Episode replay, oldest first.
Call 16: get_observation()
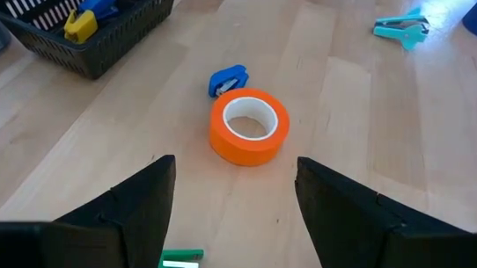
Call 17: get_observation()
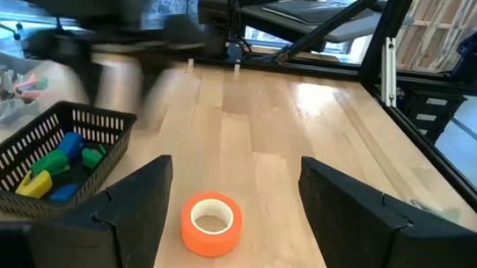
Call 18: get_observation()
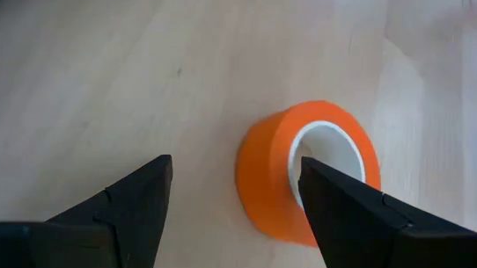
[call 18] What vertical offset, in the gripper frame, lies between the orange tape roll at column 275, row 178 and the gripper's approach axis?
down: 0.1 inches
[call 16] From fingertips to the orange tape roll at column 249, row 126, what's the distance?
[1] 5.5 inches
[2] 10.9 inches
1
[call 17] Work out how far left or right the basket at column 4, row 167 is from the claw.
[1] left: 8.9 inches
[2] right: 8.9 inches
1
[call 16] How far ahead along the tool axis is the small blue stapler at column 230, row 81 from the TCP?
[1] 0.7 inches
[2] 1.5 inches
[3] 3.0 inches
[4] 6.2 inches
4
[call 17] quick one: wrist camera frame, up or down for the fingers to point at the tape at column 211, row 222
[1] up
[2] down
2
